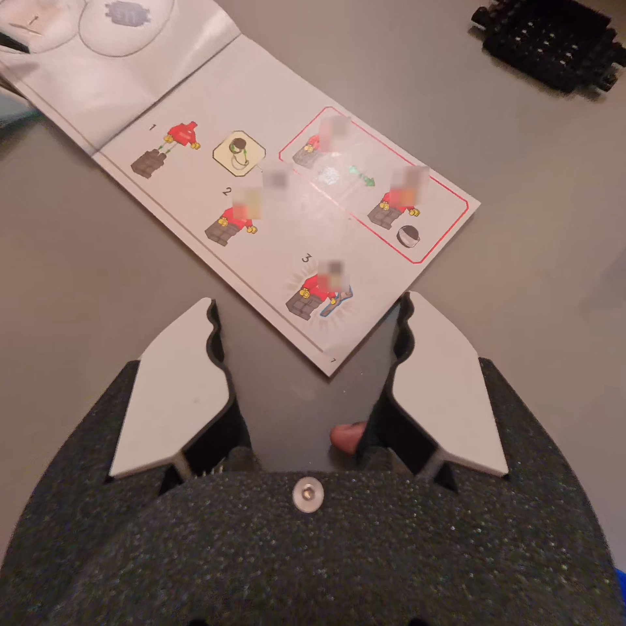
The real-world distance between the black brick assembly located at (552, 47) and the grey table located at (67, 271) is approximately 327 mm.
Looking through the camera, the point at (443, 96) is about 166 mm away.
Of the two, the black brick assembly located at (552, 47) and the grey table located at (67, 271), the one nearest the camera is the grey table.
